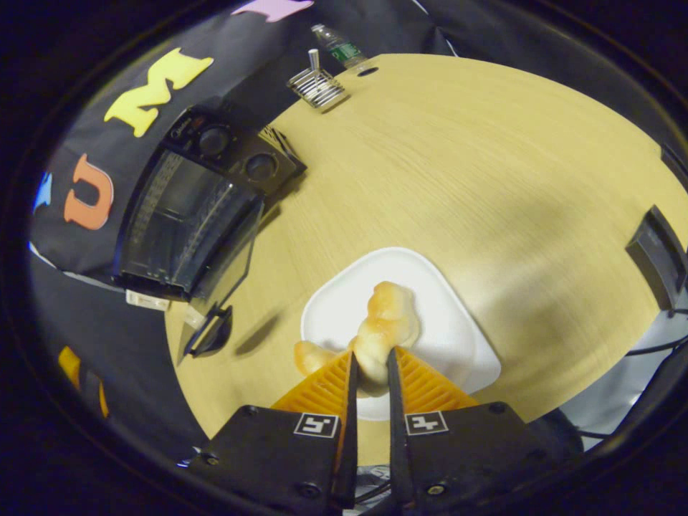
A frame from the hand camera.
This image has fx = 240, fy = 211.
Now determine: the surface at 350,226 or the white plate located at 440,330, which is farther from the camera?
For the surface at 350,226 versus the white plate located at 440,330, the deeper object is the surface at 350,226.
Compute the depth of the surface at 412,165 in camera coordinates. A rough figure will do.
The depth of the surface at 412,165 is 20 cm.
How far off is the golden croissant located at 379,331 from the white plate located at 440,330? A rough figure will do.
The vector from the white plate located at 440,330 to the golden croissant located at 379,331 has a length of 4 cm.
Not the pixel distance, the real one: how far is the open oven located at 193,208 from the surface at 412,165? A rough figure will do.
Taking depth into account, the open oven located at 193,208 and the surface at 412,165 are 42 cm apart.
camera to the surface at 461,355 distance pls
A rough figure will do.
The surface at 461,355 is at a depth of 12 cm.
